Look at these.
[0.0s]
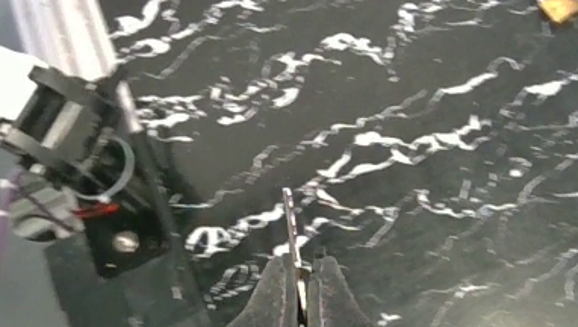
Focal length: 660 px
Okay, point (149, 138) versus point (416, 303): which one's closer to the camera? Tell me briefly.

It looks like point (416, 303) is nearer.

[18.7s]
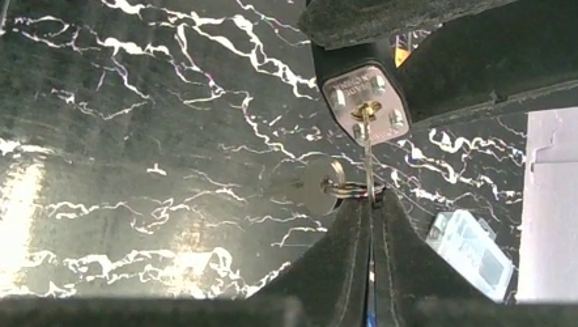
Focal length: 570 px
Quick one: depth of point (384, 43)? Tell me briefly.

Somewhere near 13.8 cm.

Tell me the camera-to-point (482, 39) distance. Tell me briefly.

I'd say 15.2 cm.

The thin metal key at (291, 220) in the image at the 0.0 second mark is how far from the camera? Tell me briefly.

55.9 cm.

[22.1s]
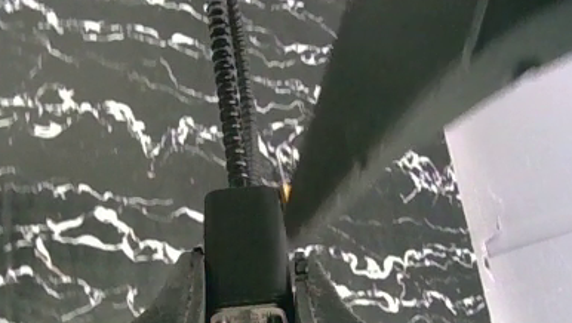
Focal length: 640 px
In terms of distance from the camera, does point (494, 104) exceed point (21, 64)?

Yes

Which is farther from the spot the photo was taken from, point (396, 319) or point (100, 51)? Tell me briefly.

Point (396, 319) is deeper.

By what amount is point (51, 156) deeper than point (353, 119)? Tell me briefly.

That's about 37.6 cm.

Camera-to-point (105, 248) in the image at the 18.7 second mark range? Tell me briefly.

I'd say 46.5 cm.

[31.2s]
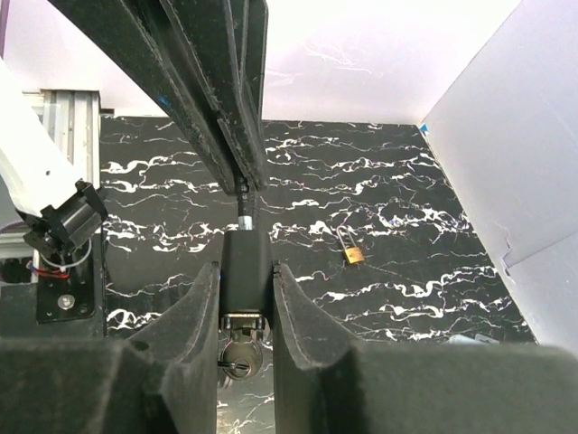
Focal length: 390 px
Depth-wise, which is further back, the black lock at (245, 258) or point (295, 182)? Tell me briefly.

That would be point (295, 182).

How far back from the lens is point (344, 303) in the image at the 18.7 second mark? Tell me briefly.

Estimated at 7.5 cm.

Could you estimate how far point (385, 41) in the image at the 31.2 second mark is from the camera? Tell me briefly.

It's about 75.3 cm away.

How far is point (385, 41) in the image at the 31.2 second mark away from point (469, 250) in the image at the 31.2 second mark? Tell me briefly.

About 43.0 cm.

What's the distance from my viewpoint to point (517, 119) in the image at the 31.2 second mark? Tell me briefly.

Depth: 76.0 cm.

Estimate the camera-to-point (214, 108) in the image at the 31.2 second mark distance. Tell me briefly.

About 13.0 cm.

